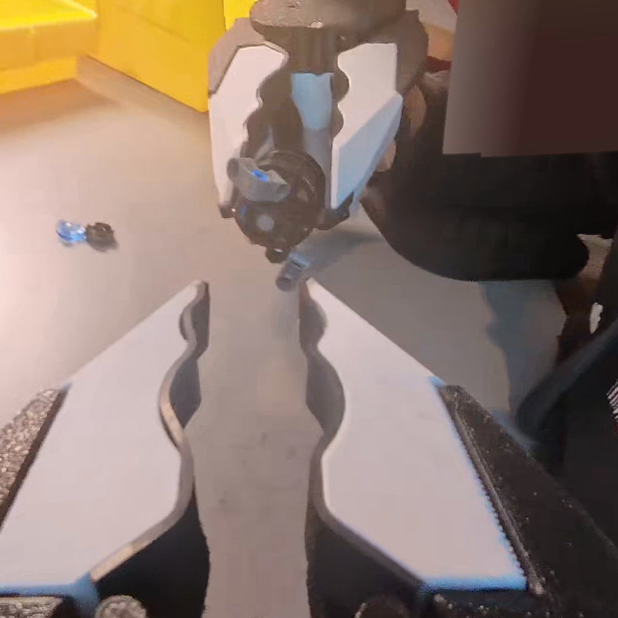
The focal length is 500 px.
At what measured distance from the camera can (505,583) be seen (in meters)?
0.064

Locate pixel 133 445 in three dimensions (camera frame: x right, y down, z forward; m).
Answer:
(-0.029, 0.023, 0.079)

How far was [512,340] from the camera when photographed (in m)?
0.328

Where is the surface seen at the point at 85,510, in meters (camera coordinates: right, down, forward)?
(-0.032, 0.029, 0.068)

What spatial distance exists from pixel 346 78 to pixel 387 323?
0.138 m

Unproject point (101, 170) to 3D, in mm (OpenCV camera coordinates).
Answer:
(-138, -90, 328)

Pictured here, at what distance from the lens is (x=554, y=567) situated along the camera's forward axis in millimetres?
66

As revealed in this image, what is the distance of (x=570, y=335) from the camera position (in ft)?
1.074

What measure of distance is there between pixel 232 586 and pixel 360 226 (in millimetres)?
267

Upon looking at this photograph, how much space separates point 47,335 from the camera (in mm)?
219

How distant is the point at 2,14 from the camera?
41.1cm

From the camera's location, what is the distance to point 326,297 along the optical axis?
0.127 meters

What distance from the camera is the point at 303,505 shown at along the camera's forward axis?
7.84 inches

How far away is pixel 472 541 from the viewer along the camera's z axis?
2.71 inches
